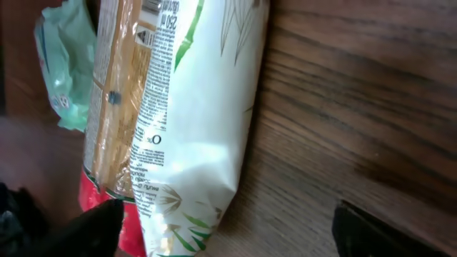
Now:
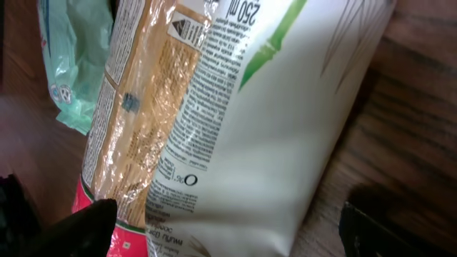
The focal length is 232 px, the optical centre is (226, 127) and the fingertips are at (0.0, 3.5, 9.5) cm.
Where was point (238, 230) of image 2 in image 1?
[195, 172]
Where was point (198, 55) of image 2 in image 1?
[150, 53]
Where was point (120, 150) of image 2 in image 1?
[111, 136]
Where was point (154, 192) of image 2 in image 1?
[134, 153]
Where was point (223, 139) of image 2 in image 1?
[171, 105]
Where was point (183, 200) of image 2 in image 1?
[155, 157]
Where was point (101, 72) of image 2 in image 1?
[90, 79]
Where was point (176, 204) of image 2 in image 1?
[150, 160]
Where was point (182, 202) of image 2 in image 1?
[154, 158]
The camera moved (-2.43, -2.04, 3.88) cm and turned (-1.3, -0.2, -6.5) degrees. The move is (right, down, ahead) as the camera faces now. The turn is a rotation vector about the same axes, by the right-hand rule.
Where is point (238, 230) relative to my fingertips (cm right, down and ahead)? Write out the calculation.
Same point in image 1: (195, 172)
Lens distortion: small
With the camera's turn undone = (195, 172) rotated by (1.3, 0.2, 6.5) degrees = (191, 163)
Disparity in y = 163 - 230 = -67 px
Pixels from centre = 163 - 127 = 36 px
Depth = (focal length × move down - pixels from centre × move ahead) / disparity = (232 × (-2.04) - 36 × 3.88) / (-67) = (-473.28 - 139.68) / (-67) = -612.96 / (-67) = 9.1 cm
Right of the camera = (x - centre x) × depth / focal length = (238 - 226) × 9.1 / 232 = 0.5 cm
Down from the camera = (y - centre y) × depth / focal length = (230 - 127) × 9.1 / 232 = 4.0 cm
From the fingertips = (right, down, depth) - fingertips = (0.5, 4.0, 9.1) - (0.0, 3.5, 9.5) = (0.5, 0.5, -0.4) cm
Would closing now pinch that exact spot? yes
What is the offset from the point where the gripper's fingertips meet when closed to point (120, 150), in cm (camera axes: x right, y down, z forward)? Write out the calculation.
Same point in image 1: (111, 136)
Lens distortion: small
With the camera's turn undone = (111, 136) rotated by (1.3, 0.2, 6.5) degrees = (112, 118)
Disparity in y = 118 - 150 = -32 px
Pixels from centre = 118 - 127 = -9 px
Depth = (focal length × move down - pixels from centre × move ahead) / disparity = (232 × (-2.04) - (-9) × 3.88) / (-32) = (-473.28 - (-34.92)) / (-32) = -438.36 / (-32) = 13.7 cm
Right of the camera = (x - centre x) × depth / focal length = (120 - 226) × 13.7 / 232 = -6.3 cm
Down from the camera = (y - centre y) × depth / focal length = (150 - 127) × 13.7 / 232 = 1.4 cm
From the fingertips = (right, down, depth) - fingertips = (-6.3, 1.4, 13.7) - (0.0, 3.5, 9.5) = (-6.3, -2.1, 4.2) cm
Would closing now pinch that exact spot? no
